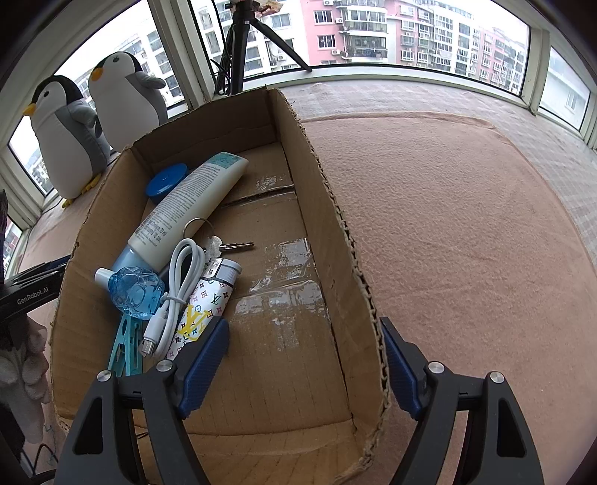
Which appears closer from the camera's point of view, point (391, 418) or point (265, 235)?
point (391, 418)

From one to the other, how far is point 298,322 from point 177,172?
0.590 feet

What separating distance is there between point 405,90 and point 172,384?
47.0 cm

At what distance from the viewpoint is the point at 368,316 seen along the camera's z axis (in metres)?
0.061

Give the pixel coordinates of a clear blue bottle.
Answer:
(136, 291)

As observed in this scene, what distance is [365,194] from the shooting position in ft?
0.540

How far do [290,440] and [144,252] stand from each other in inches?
5.50

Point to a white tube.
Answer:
(186, 202)

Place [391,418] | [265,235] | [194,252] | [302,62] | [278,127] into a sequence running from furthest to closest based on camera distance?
1. [302,62]
2. [278,127]
3. [265,235]
4. [194,252]
5. [391,418]

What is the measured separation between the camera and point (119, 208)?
154mm

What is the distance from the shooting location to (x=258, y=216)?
0.162 metres

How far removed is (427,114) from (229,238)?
292mm

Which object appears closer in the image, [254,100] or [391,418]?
[391,418]

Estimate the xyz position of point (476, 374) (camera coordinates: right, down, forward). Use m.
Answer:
(0.101, 0.066, 0.089)

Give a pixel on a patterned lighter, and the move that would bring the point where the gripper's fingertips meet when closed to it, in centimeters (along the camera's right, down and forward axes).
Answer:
(208,302), offset (-5.0, -1.2, -1.4)

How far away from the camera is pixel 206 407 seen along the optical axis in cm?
9.8

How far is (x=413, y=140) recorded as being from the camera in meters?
0.199

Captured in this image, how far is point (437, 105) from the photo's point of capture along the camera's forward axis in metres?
0.257

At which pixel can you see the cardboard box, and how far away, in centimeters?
[336, 231], 8.1 centimeters

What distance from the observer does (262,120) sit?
19.0 cm

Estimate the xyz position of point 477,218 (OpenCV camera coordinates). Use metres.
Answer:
(0.141, -0.031, 0.140)
